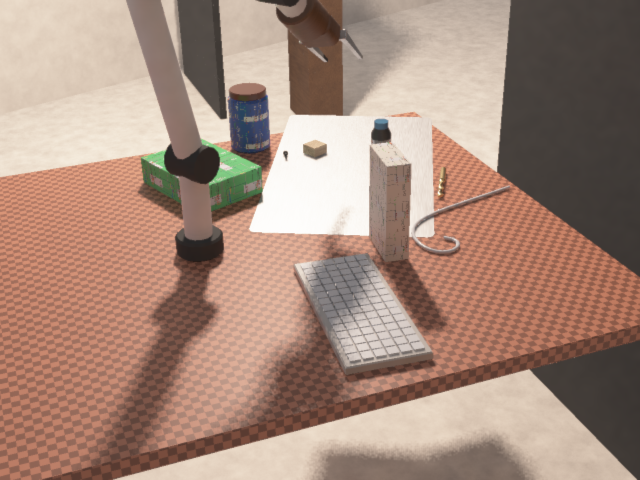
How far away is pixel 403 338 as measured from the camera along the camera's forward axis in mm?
1312

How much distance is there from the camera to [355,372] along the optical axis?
1266 millimetres

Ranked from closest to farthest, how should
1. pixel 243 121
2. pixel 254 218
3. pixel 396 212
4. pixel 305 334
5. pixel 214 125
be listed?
pixel 305 334 < pixel 396 212 < pixel 254 218 < pixel 243 121 < pixel 214 125

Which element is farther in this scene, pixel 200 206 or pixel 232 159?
pixel 232 159

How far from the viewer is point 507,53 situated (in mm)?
2196

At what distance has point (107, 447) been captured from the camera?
114.4 centimetres

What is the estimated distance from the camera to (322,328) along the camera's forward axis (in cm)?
136.8

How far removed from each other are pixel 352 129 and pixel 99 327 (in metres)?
0.889

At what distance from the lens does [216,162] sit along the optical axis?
150.2 centimetres

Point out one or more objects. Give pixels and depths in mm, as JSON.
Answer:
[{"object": "block", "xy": [314, 148], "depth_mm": 1925}, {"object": "jar", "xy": [249, 118], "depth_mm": 1915}]

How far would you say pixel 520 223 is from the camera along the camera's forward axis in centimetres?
165.4

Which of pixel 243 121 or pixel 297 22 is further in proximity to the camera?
pixel 243 121

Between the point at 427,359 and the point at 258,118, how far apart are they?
32.02 inches

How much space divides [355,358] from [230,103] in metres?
0.825

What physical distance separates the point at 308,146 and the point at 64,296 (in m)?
0.677

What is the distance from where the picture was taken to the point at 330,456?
2.107m

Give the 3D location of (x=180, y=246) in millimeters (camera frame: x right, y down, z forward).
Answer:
(-237, 11, 1546)

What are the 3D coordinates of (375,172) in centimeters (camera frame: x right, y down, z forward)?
(9.3, -11.3, 152.2)
